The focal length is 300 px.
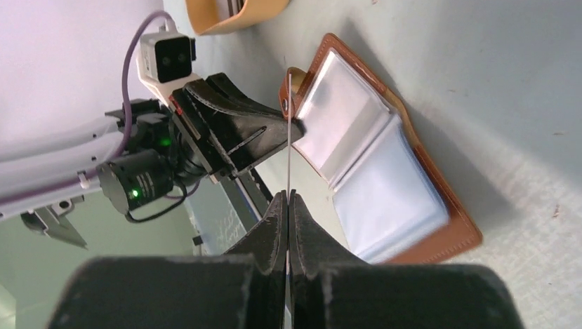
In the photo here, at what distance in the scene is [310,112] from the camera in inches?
9.45

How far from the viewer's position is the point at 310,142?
0.828ft

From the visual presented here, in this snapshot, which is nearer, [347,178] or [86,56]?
[347,178]

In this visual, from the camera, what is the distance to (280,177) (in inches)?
13.74

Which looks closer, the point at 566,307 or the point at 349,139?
the point at 566,307

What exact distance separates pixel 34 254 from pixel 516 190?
5.800 ft

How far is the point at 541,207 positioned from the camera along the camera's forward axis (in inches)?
5.16

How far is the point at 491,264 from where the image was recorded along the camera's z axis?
0.156 metres

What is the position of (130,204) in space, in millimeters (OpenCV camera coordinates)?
(-160, 40, 300)

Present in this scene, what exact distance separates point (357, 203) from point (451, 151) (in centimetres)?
8.0

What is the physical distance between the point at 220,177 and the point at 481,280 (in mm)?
269

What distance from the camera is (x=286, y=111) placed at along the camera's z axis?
0.826 ft

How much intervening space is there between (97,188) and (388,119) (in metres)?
0.331

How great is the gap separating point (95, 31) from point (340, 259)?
801 millimetres

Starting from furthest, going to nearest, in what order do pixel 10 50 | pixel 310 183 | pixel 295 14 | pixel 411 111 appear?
1. pixel 10 50
2. pixel 310 183
3. pixel 295 14
4. pixel 411 111

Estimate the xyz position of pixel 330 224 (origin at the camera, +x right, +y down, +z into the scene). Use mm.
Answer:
(36, 55, 282)

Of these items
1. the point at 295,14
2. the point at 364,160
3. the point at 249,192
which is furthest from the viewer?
the point at 249,192

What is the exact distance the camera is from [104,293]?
31mm

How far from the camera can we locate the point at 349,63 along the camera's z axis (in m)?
0.199

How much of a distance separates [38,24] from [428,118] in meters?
0.773

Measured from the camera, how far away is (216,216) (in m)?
0.660

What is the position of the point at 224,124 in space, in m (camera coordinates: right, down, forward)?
(-0.062, -0.037, 0.280)

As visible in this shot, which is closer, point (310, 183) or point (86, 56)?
point (310, 183)
